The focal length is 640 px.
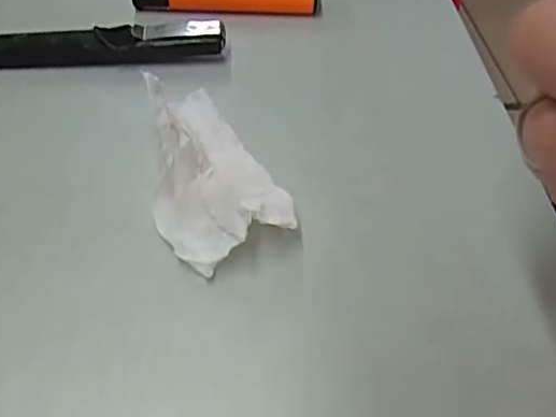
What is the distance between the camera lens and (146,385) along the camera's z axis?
15.9 cm

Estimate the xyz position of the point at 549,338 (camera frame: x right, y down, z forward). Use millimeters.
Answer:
(71, 34, 171)

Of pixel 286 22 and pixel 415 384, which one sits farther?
pixel 286 22

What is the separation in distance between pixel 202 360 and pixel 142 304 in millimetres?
24

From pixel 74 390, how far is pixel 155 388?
20mm

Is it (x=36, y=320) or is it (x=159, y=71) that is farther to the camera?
(x=159, y=71)

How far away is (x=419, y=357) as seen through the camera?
0.565 ft

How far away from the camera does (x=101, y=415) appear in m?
0.153

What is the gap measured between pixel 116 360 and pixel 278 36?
16.0 cm

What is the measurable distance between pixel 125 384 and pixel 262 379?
0.112 ft

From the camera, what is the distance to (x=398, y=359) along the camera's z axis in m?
0.171

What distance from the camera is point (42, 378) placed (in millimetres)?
158

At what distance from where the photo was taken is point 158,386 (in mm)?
159

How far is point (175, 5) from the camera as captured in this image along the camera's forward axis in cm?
27.5

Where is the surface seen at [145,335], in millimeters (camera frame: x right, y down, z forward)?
(-35, 34, 169)

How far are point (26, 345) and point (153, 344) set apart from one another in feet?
0.106

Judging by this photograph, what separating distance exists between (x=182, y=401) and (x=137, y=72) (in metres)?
0.137

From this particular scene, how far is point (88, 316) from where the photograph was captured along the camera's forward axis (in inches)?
6.76

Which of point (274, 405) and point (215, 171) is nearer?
point (274, 405)

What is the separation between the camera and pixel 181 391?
159 mm

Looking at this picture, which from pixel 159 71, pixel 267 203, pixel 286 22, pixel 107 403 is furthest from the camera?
pixel 286 22

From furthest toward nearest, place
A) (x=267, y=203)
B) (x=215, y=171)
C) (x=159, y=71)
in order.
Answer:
(x=159, y=71), (x=215, y=171), (x=267, y=203)

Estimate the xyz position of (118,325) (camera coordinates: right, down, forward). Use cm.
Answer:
(-4.2, 3.1, 17.1)
